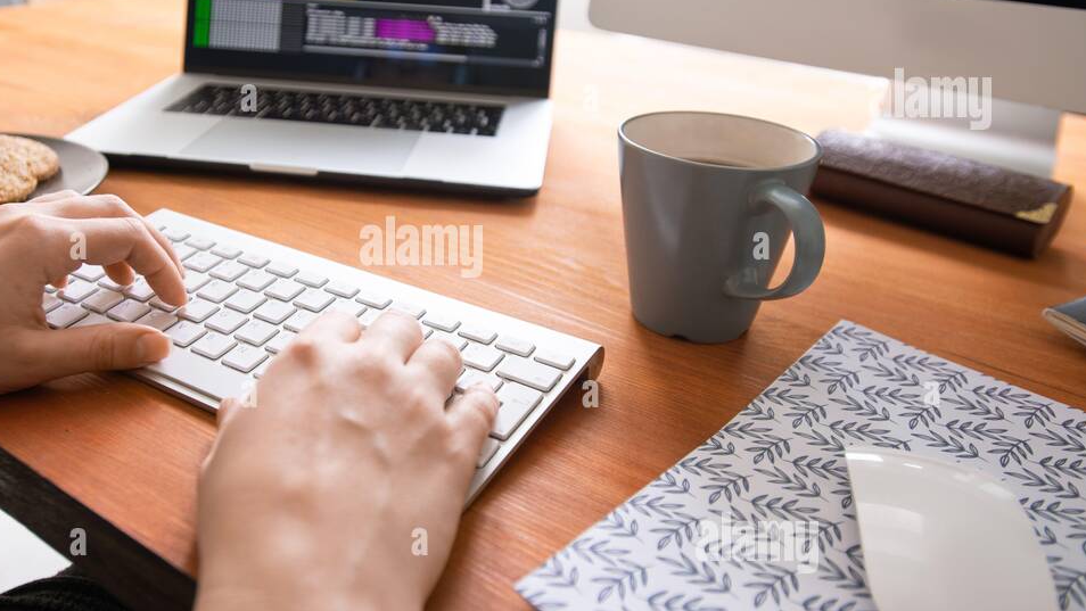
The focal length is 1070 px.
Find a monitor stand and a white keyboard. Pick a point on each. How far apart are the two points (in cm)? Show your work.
Monitor stand: pixel (982, 139), depth ≈ 69.6 cm
White keyboard: pixel (293, 298), depth ≈ 50.3 cm
Difference across the image ≈ 43.9 cm
Depth difference = 69.6 - 50.3 = 19.3 cm
Straight-line distance = √(difference across the image² + depth difference²) = √(43.9² + 19.3²) = 48.0 cm
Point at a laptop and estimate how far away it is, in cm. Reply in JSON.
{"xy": [361, 10], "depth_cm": 77.4}
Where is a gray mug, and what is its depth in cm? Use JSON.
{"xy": [715, 219], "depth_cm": 46.5}
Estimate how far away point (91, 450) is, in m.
0.423
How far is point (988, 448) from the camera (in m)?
0.429
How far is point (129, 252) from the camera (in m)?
0.493
